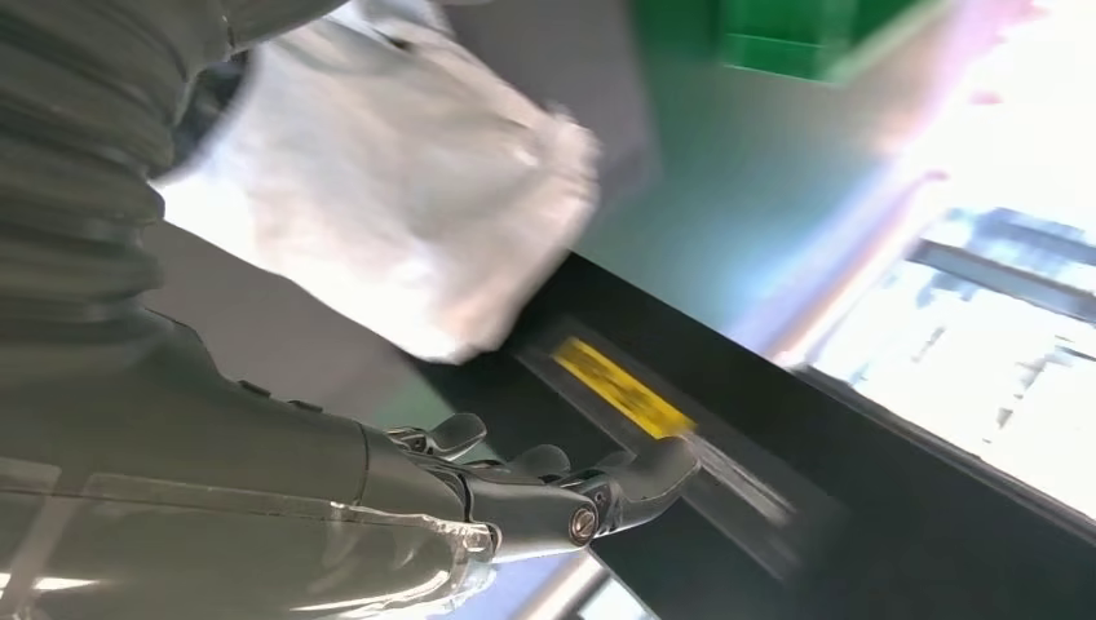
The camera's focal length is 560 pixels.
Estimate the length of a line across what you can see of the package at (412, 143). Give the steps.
Real span ≈ 15.0 cm
Edges: (311, 293), (472, 55)
Span in the image = √((472 - 311)² + (293 - 55)²) = 287 px
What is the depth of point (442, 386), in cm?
37.2
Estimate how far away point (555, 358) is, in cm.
35.5
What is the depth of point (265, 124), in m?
0.251
